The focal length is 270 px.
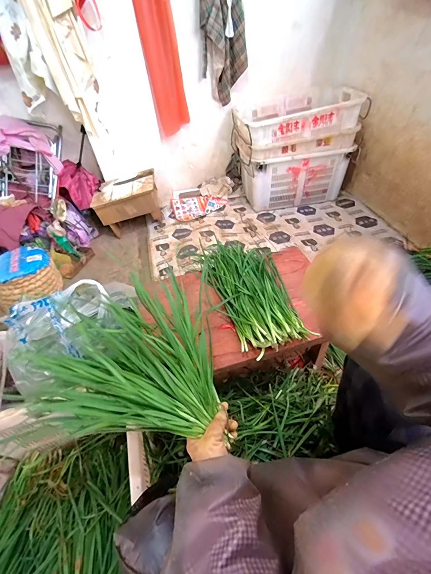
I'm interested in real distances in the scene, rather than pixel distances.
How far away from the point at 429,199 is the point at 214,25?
129.7 cm

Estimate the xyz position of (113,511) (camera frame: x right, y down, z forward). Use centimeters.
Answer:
(-24.1, 53.1, 64.2)

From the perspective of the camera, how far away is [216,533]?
13.82 inches

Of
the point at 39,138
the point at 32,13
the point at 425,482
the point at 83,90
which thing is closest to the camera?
the point at 425,482

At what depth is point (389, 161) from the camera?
1.369 metres

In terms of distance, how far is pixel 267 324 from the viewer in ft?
2.311

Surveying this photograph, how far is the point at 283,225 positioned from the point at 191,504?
142.5cm

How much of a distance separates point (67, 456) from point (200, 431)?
0.572m

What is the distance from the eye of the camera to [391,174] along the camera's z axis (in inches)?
53.12

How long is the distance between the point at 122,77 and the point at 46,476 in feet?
5.283

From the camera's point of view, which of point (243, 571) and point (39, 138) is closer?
point (243, 571)

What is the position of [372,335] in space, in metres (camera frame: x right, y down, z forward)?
(0.140, 0.043, 0.241)

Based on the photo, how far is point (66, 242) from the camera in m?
1.466

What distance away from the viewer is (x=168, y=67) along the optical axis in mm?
1366

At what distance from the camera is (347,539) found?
0.243m

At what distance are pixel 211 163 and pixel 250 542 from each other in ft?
6.134

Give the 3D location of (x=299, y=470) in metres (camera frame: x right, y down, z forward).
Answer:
(0.144, 0.314, 0.464)

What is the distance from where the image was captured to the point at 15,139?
4.394ft

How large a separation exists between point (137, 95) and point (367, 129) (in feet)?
3.961

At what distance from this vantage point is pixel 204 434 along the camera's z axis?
450 mm

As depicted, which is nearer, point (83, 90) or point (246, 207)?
point (83, 90)

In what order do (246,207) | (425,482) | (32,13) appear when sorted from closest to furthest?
(425,482) → (32,13) → (246,207)

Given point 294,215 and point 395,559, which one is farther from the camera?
point 294,215
